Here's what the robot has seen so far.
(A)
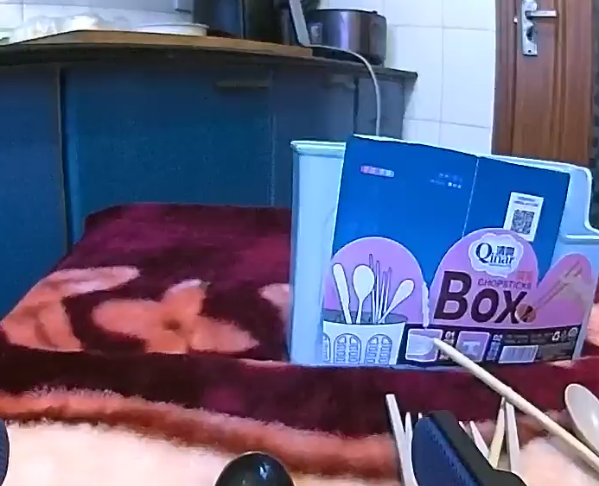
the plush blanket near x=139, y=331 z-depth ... 31.6 cm
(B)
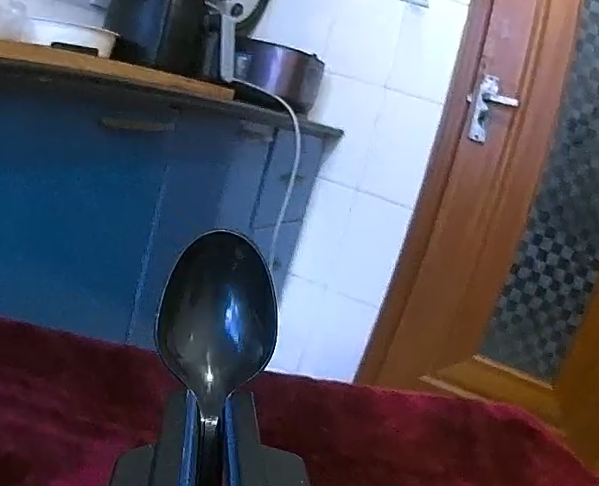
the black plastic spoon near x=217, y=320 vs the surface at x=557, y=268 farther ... the surface at x=557, y=268
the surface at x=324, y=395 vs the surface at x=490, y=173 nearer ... the surface at x=324, y=395
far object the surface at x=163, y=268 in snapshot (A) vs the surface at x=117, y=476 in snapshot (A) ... the surface at x=163, y=268 in snapshot (A)
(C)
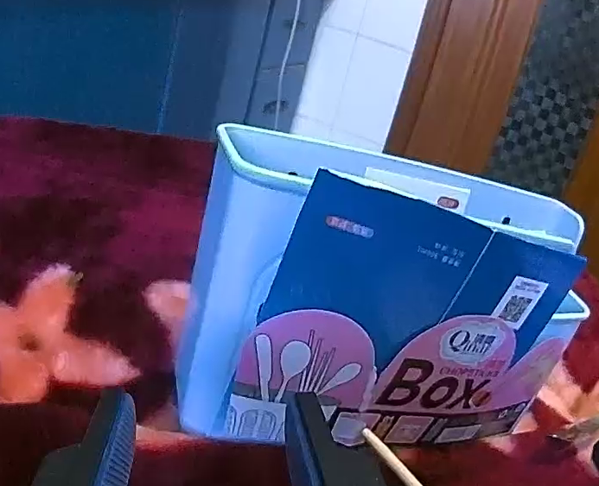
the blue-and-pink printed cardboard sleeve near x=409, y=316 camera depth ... 18.7 cm
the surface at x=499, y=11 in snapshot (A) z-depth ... 139.7 cm
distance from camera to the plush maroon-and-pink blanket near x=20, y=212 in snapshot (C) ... 30.1 cm
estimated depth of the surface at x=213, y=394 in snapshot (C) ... 20.2 cm
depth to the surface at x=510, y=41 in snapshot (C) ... 131.9 cm
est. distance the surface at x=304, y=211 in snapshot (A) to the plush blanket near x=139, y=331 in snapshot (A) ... 13.2 cm
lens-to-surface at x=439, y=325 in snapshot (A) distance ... 27.1 cm
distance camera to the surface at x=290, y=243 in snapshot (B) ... 147.7 cm
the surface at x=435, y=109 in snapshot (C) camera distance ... 146.2 cm
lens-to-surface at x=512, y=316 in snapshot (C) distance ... 19.9 cm
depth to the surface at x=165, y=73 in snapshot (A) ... 73.0 cm
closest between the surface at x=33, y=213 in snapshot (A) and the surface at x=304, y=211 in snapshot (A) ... the surface at x=304, y=211 in snapshot (A)
